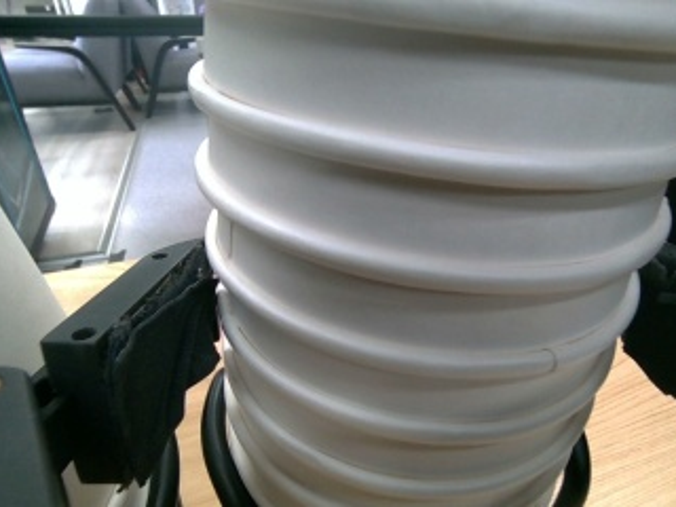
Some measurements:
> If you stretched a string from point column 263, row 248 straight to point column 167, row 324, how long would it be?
31 millimeters
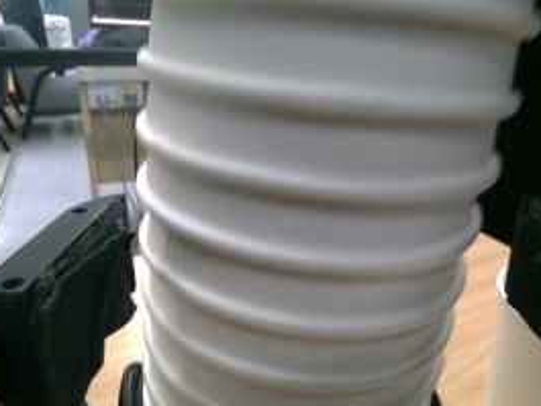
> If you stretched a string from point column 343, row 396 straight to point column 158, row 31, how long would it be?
82 millimeters
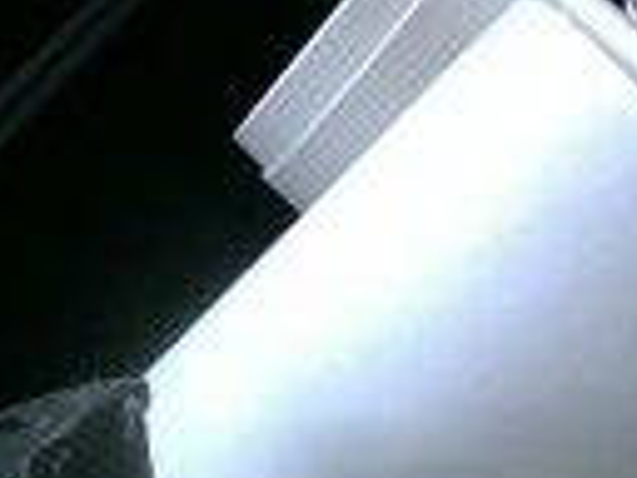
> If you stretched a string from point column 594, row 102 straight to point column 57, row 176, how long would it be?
1134 millimeters
